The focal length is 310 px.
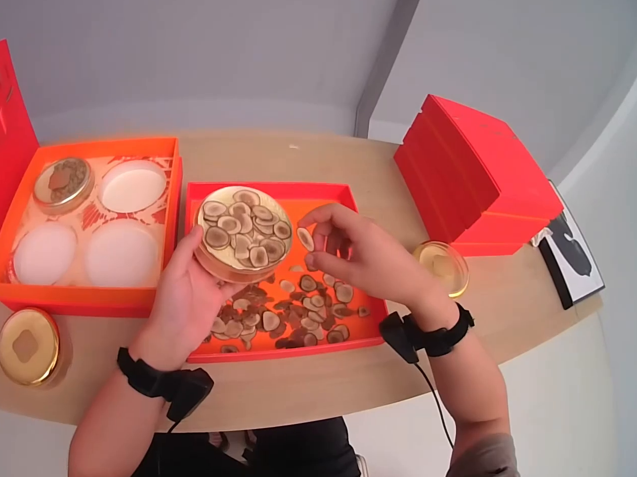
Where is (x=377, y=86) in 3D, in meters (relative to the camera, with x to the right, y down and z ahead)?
(0.265, -0.625, 1.165)

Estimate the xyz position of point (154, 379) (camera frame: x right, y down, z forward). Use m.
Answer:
(-0.164, 0.147, 0.264)

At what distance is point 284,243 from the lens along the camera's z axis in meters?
0.366

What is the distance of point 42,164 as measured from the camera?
0.374 metres

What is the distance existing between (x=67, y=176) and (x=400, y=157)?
700 mm

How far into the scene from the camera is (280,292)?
18.22 inches

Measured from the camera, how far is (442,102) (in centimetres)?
58.4

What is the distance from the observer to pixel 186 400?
11.00 inches

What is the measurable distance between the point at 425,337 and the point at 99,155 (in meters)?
0.580

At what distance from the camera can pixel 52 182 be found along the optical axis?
0.368 metres

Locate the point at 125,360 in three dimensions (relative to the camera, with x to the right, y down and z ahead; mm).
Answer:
(-202, 133, 268)

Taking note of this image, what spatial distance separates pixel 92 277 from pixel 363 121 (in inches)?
48.17

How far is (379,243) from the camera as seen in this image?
30.5 centimetres

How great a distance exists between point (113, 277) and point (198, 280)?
15.0cm

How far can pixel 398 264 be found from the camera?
302 millimetres

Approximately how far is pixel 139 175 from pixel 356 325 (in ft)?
1.427

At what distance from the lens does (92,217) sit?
38.2cm
